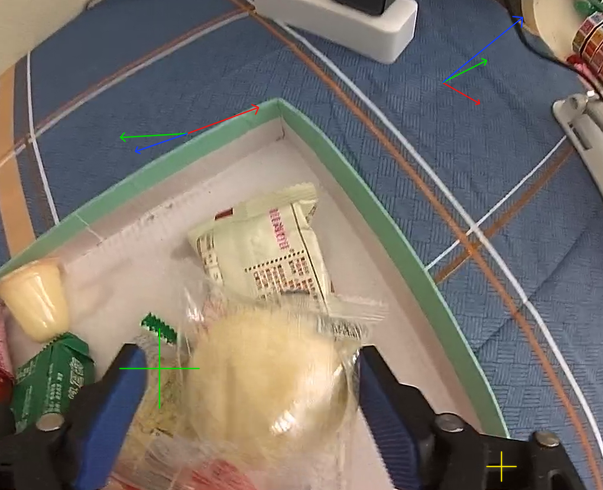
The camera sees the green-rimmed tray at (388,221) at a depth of 0.146 m.
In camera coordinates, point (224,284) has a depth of 0.151 m.
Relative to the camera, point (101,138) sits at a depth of 0.203 m.
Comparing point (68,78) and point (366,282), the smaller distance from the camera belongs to point (366,282).
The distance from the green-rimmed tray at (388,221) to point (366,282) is 0.034 m.
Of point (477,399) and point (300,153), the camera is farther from point (300,153).
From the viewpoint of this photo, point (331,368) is 0.110 m away.
